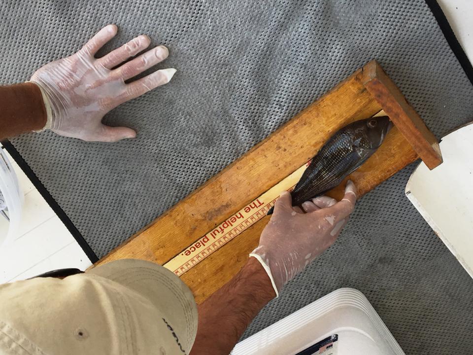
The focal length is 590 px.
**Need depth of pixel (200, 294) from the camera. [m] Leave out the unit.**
0.930

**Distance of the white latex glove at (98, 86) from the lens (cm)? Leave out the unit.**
87.9

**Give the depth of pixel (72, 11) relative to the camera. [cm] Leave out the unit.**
90.0

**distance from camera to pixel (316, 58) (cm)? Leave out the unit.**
87.9

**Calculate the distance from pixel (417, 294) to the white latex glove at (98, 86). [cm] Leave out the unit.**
59.5

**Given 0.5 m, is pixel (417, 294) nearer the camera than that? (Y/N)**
N

